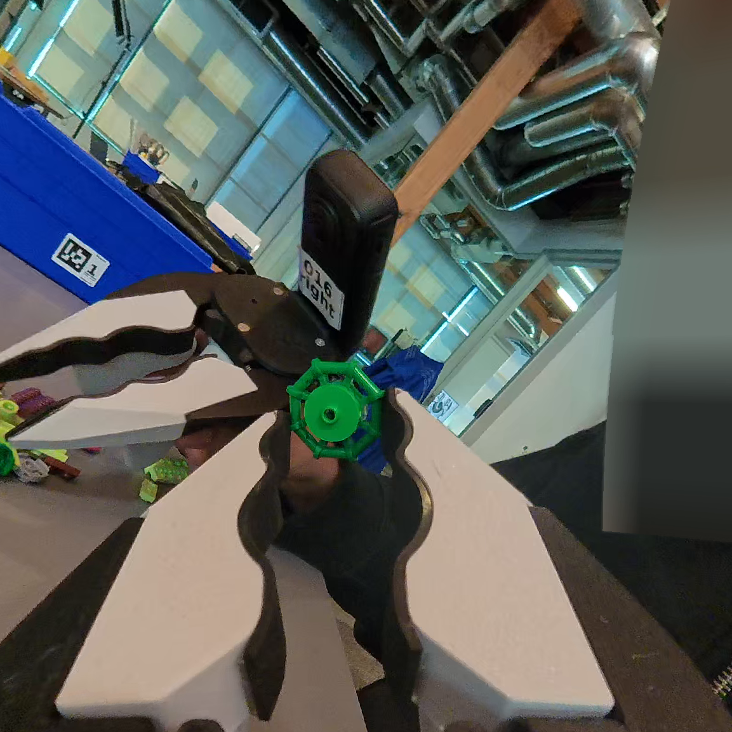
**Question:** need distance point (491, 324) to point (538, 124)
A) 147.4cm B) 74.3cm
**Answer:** A)

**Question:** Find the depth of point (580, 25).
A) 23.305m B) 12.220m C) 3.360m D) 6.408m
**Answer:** C)

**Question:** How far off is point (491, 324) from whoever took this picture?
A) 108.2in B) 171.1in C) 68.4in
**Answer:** B)

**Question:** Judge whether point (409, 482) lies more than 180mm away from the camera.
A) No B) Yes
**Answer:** A)

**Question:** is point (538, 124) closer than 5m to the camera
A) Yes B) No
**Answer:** A)

